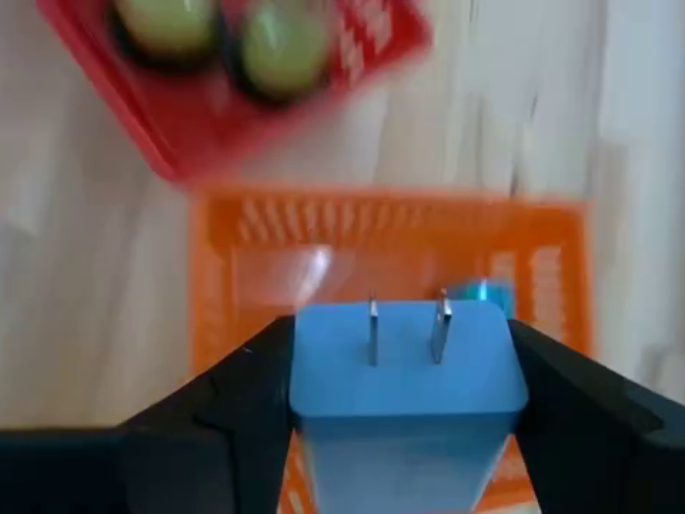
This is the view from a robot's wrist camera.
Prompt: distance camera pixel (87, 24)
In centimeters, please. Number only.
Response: 18.9

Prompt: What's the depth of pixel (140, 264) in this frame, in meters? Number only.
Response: 0.188

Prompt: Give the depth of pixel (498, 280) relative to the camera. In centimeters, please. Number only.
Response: 21.7

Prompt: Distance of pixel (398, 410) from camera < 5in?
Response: Yes

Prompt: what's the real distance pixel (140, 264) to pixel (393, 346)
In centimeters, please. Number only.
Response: 13.7

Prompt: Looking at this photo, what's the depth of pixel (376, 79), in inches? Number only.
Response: 6.5

